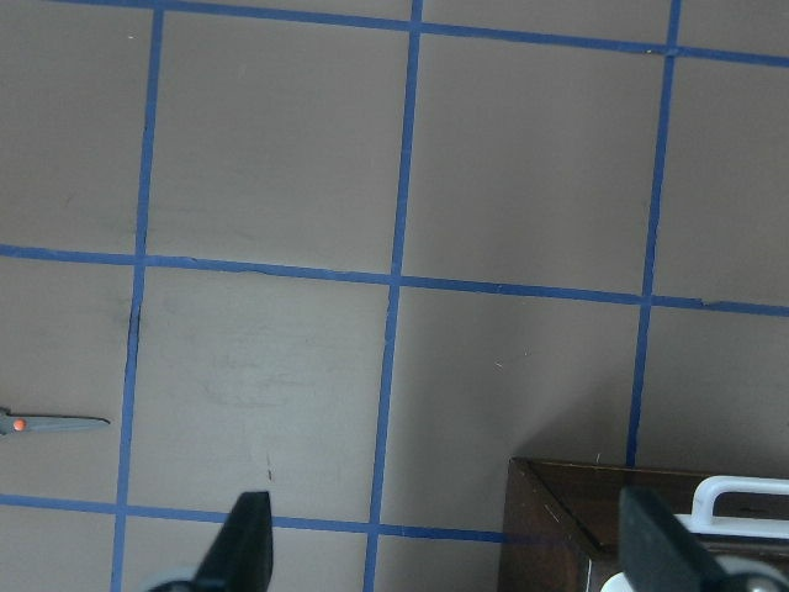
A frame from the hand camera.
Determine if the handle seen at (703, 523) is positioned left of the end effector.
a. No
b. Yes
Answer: a
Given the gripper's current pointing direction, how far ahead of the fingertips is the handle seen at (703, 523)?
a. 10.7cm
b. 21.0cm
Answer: b
